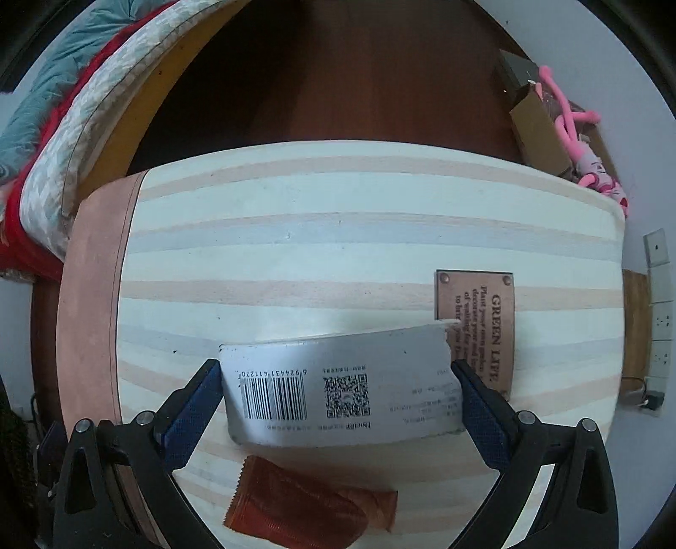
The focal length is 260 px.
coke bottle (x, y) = no coke bottle in view
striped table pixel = (338, 254)
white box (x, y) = (344, 395)
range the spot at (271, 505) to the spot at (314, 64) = 1.143 m
